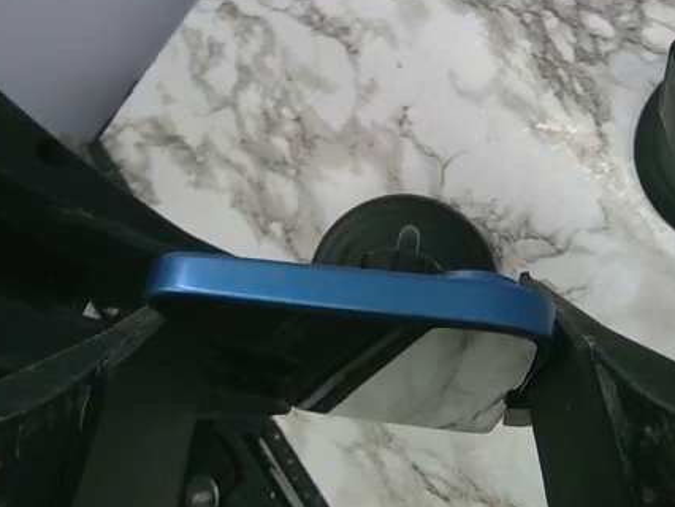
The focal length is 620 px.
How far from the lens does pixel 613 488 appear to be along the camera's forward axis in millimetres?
84

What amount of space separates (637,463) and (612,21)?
34.2cm

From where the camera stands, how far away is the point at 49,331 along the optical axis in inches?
5.87

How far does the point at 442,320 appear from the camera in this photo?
0.110m

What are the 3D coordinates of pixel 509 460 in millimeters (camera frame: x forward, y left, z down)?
(354, -98, 117)

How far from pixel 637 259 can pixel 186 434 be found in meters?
0.276

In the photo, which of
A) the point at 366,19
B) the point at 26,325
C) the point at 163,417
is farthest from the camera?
the point at 366,19

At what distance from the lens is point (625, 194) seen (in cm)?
33.3

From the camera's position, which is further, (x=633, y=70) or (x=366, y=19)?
(x=366, y=19)

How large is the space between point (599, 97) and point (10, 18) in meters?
0.477

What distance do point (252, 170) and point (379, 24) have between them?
0.486 feet

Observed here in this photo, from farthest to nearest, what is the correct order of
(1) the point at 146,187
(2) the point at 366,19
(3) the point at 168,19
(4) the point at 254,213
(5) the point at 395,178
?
(3) the point at 168,19 → (1) the point at 146,187 → (4) the point at 254,213 → (2) the point at 366,19 → (5) the point at 395,178

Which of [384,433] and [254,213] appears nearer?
[384,433]

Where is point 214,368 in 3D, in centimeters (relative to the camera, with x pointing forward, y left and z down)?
(14.9, 2.8, 2.6)

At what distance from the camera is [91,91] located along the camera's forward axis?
61.8 cm

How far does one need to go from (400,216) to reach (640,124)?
0.147 m

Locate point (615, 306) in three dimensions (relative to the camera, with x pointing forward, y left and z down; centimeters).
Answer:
(33.1, -15.2, 2.9)

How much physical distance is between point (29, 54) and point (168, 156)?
15.7 centimetres

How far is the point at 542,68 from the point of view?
0.368 meters

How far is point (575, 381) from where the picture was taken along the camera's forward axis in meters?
0.099

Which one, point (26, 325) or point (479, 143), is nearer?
point (26, 325)

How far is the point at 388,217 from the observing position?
1.245 ft

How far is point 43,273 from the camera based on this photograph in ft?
0.619
